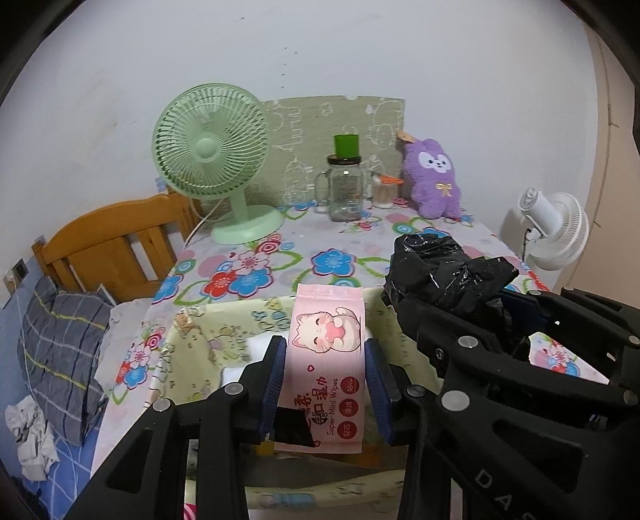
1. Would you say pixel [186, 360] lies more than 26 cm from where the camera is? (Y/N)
N
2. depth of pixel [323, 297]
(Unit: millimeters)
Looks like 140 mm.
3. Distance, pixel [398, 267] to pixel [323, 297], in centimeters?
~4.5 cm
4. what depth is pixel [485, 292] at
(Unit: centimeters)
The camera is 8.5 cm from pixel [485, 292].
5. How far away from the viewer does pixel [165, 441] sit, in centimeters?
4.8 cm.
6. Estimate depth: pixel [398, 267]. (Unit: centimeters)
Its depth is about 12.2 cm.
